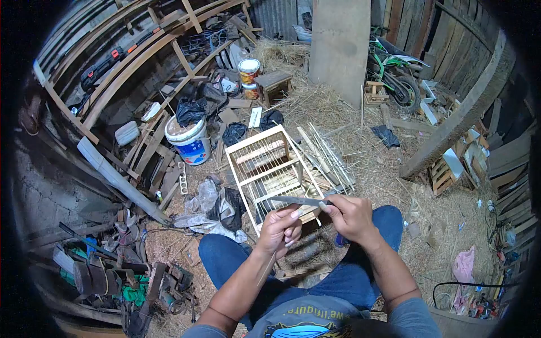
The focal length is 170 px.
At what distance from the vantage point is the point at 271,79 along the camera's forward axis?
123.5 cm

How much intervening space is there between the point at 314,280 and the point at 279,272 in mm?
317

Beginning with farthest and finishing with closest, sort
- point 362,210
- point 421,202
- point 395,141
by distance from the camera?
point 395,141 > point 421,202 > point 362,210

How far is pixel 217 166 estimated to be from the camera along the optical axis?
1245 millimetres

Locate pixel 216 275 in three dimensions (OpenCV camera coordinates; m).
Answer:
(-0.199, 0.335, 0.475)

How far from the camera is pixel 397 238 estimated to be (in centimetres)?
42.4

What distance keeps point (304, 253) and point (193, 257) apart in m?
0.68

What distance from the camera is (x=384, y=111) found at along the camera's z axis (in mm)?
1249

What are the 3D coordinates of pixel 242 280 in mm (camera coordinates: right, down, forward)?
(-77, 238, 330)

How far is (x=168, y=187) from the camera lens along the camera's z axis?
1.18 metres

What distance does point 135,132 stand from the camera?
31.54 inches

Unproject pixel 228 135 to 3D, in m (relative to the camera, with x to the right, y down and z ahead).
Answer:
(-0.381, -0.296, 1.298)

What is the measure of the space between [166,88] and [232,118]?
24.99 inches

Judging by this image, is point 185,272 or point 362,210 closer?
point 362,210

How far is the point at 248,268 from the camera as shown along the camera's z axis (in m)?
0.34

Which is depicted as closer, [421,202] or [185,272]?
[185,272]

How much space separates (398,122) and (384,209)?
3.883 feet

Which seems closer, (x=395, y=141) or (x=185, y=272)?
(x=185, y=272)

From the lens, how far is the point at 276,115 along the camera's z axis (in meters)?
1.30

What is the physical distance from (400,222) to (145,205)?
1.29 m

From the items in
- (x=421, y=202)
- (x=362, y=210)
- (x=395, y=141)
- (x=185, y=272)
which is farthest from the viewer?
(x=395, y=141)

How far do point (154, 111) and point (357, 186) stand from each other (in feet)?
4.82

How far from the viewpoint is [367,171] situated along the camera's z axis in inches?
41.98
